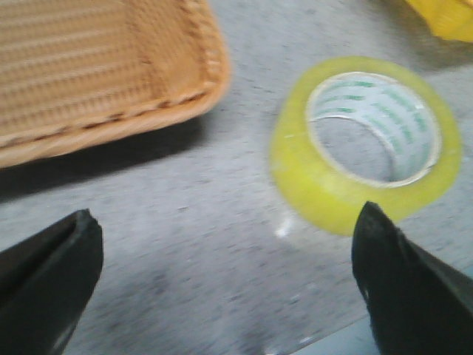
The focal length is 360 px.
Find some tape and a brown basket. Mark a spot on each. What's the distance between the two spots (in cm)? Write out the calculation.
Tape: pixel (373, 92), depth ≈ 24.9 cm
Brown basket: pixel (96, 72), depth ≈ 26.1 cm
Offset across the image ≈ 19.5 cm
Depth offset = 26.1 - 24.9 = 1.2 cm
Total distance = √(offset across the image² + depth offset²) = √(19.5² + 1.2²) = 19.5 cm
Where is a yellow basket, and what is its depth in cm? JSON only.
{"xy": [448, 18], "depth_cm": 29.2}
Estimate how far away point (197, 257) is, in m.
0.22
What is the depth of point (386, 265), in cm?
8.6
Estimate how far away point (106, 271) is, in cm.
20.8
